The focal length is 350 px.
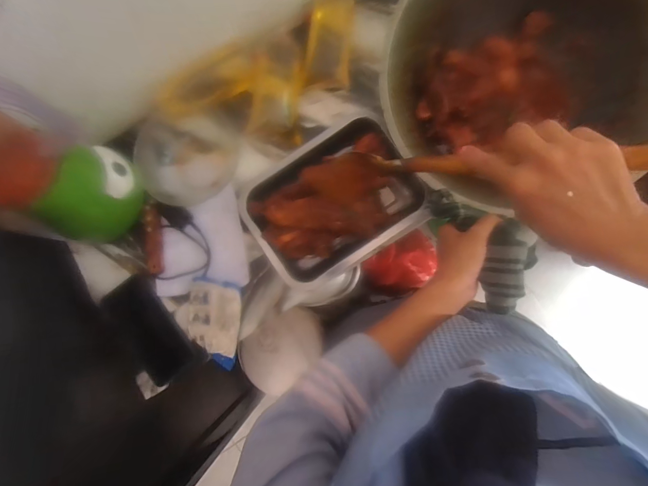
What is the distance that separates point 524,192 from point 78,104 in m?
0.537

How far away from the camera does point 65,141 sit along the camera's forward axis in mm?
421

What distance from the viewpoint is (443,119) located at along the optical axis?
1.618 ft

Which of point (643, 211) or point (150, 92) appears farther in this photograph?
point (150, 92)

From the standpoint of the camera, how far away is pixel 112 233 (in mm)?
520

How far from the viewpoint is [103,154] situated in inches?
19.38

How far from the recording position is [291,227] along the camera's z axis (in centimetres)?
49.5

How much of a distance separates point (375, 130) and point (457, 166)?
0.193 metres

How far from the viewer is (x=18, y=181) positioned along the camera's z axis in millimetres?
424

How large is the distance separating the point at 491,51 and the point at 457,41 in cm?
5.2

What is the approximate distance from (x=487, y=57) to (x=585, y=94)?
0.470 feet

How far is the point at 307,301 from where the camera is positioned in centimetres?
102.0

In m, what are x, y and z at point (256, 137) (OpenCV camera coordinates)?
(-0.103, -0.160, 0.536)

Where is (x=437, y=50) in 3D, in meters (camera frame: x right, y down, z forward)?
(0.161, -0.273, 0.495)

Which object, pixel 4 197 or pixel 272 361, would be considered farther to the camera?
pixel 272 361

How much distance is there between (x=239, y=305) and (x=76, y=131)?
30.4cm

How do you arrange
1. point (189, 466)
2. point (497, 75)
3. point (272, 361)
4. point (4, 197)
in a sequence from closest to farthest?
point (4, 197)
point (497, 75)
point (189, 466)
point (272, 361)

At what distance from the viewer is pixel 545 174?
0.260 meters

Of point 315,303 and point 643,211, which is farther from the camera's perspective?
point 315,303

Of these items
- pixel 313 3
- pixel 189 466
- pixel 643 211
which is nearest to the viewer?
pixel 643 211

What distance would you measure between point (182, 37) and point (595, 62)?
0.562m

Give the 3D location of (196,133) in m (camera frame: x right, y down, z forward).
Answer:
(-0.204, -0.174, 0.561)

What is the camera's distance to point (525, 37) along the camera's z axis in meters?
0.489
